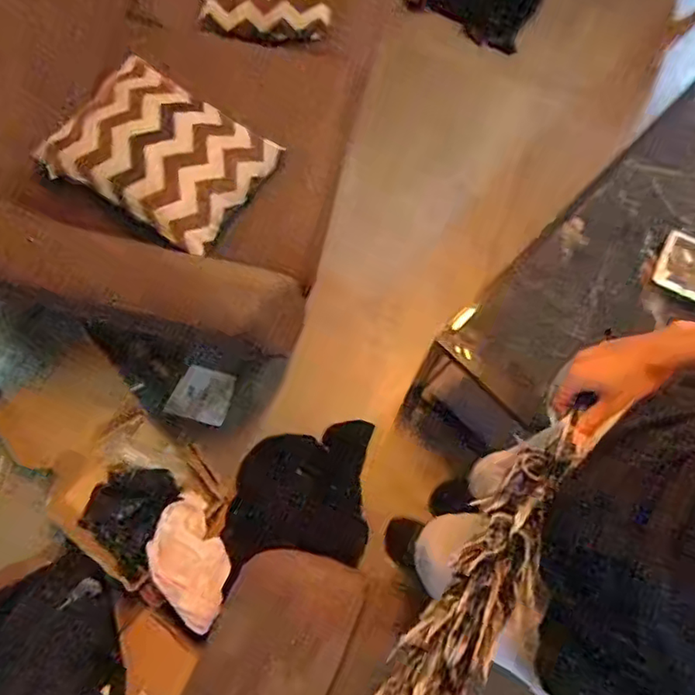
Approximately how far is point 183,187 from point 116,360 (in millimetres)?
606

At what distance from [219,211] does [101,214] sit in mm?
279

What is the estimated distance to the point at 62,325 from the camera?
142.0 cm

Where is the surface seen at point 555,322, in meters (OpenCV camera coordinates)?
(0.353, -0.043, 0.985)

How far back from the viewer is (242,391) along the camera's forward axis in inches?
60.75

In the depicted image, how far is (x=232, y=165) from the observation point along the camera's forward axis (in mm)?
1039

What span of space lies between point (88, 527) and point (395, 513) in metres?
0.721

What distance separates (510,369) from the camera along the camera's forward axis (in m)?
0.997

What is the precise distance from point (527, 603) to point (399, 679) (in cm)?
14.3

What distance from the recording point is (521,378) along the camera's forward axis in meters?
0.998

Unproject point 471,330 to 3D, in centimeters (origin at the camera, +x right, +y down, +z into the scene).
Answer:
(21.3, -3.0, 99.8)

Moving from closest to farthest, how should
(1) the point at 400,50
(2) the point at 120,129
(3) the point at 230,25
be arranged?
(2) the point at 120,129 → (3) the point at 230,25 → (1) the point at 400,50

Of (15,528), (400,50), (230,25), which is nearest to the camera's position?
(230,25)

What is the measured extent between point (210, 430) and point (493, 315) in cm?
83.2

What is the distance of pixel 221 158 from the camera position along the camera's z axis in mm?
1032

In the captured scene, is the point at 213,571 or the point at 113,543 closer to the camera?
the point at 213,571

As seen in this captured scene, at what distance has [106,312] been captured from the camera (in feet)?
4.601

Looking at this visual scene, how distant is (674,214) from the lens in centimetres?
104.9

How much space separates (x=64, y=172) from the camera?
101.2cm

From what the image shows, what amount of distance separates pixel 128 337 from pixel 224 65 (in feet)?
2.291

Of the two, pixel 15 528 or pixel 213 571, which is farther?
pixel 15 528

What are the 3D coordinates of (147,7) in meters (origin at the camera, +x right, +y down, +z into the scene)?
(-0.436, -0.742, 1.267)
